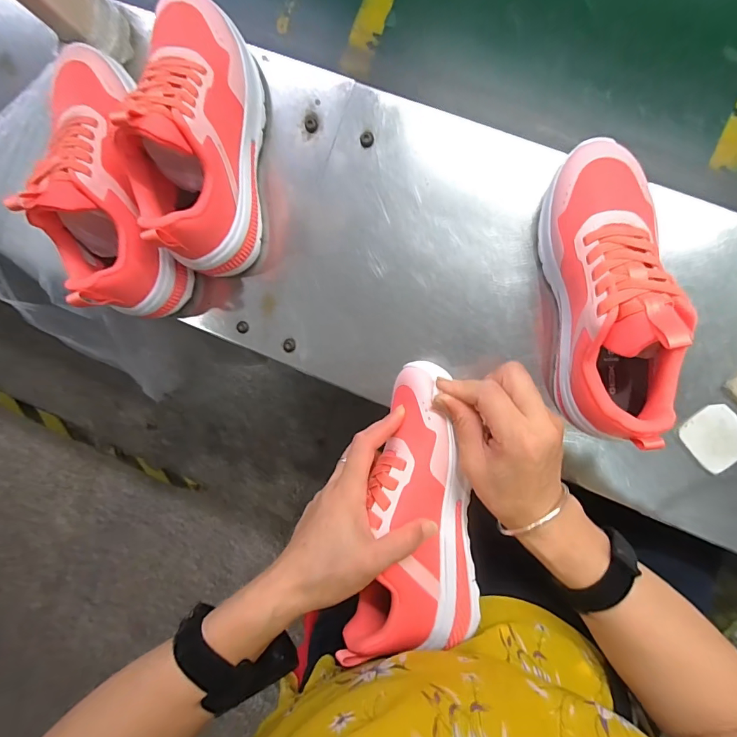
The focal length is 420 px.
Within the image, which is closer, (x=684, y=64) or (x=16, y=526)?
(x=684, y=64)

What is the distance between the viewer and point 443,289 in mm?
381

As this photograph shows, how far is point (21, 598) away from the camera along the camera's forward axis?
1.334 metres

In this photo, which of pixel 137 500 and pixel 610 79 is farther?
pixel 137 500

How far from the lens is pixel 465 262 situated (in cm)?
37.6

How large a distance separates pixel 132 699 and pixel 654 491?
42.0 centimetres

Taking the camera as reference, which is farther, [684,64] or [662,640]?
[684,64]

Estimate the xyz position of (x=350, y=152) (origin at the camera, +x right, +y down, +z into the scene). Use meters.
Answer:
(-0.014, -0.199, 0.397)

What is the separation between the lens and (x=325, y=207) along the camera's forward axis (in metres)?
0.402

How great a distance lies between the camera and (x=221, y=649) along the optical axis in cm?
26.6

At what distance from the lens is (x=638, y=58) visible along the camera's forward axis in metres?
0.366

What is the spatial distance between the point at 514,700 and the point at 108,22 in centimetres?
62.5

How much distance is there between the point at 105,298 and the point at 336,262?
19.3cm

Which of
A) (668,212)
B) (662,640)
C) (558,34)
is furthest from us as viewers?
(558,34)

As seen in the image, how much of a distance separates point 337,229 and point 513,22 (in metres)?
0.248

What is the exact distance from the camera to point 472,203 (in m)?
0.371

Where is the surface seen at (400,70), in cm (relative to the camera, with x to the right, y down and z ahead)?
(3.2, -28.3, 40.8)

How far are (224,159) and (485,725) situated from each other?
1.389ft

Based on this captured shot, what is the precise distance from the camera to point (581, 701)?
229 millimetres

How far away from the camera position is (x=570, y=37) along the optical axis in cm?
37.8

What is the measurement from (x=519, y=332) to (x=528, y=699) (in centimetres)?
26.7

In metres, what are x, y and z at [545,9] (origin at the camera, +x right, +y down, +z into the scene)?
(0.162, -0.325, 0.382)

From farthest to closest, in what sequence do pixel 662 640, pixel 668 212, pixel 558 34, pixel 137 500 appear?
pixel 137 500, pixel 558 34, pixel 668 212, pixel 662 640
